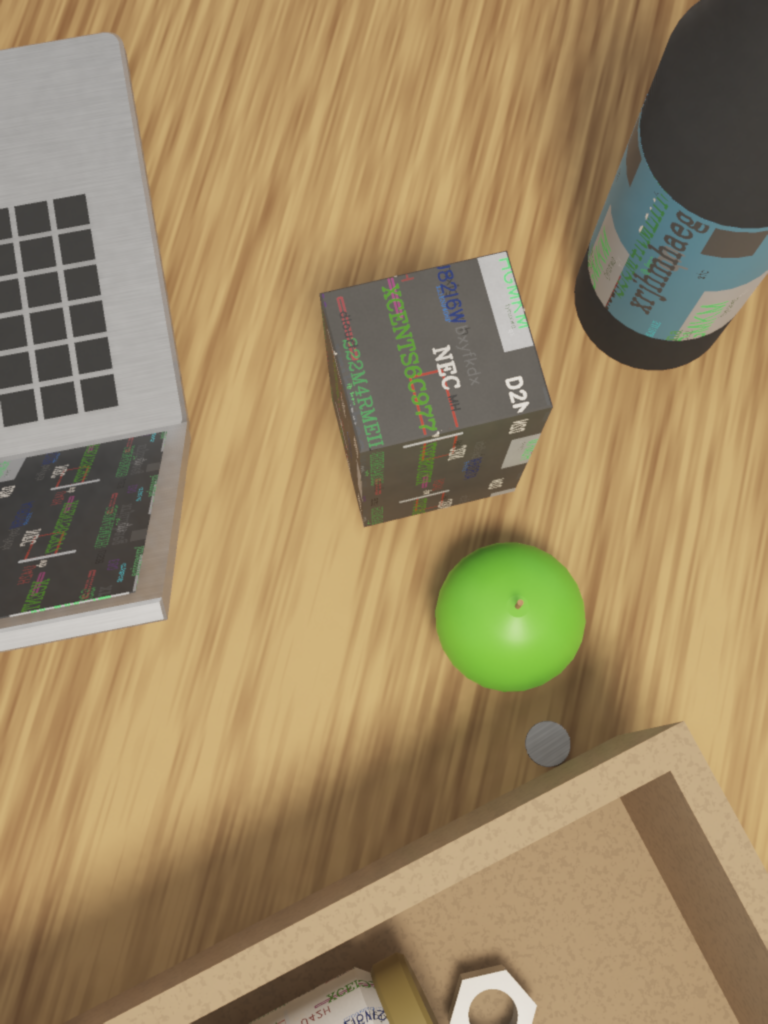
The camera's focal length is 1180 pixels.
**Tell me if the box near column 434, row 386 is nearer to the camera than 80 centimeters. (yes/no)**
Yes.

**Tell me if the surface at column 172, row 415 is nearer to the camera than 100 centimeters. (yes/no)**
Yes.

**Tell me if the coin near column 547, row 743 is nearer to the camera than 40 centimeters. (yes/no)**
No.

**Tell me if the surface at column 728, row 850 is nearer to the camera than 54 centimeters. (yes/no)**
Yes.

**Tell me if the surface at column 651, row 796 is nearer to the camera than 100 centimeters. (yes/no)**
Yes.

